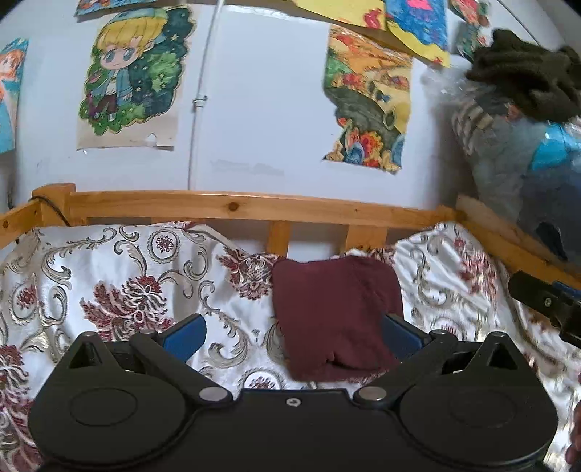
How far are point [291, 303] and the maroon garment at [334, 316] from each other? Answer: 83 mm
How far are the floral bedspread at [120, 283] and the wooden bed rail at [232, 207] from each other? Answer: 281 mm
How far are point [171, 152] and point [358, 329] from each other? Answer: 518 mm
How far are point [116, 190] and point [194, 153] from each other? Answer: 192 mm
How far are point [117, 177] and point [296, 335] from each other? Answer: 514 mm
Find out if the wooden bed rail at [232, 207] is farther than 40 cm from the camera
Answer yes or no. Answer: yes
